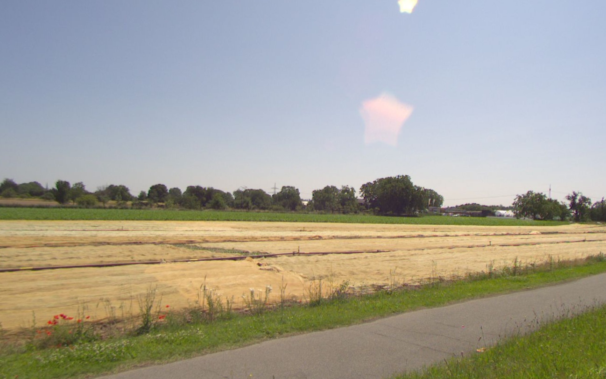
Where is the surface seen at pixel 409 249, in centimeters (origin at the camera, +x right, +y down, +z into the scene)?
(601, 327, 2595)

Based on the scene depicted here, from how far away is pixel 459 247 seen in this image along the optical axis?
28733 mm

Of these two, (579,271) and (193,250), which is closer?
(579,271)

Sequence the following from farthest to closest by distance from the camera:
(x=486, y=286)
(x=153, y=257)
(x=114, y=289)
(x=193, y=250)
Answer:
(x=193, y=250), (x=153, y=257), (x=486, y=286), (x=114, y=289)

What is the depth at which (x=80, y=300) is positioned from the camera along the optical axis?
1005cm

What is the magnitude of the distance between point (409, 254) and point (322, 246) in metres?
5.94

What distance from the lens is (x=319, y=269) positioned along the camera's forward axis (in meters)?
15.8

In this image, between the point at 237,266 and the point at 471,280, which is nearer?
the point at 471,280

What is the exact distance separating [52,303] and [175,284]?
9.77 ft

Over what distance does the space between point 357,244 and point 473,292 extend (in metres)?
17.6

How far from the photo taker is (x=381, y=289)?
435 inches

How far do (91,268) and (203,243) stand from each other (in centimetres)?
1222

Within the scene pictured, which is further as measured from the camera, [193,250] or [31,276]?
[193,250]

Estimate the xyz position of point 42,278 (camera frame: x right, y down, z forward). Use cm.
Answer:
(-746, 247, 1312)

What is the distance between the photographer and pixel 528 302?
399 inches

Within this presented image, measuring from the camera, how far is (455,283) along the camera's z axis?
12814 millimetres

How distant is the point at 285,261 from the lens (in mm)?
18552

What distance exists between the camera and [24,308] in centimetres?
931

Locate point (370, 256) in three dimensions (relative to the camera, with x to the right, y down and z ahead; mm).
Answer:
(3189, 3057, 21839)

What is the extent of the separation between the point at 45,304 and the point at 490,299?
382 inches

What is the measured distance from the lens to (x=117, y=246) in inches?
933

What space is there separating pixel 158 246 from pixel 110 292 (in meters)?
13.8

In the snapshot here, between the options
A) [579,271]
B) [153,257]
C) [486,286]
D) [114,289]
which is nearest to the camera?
[114,289]
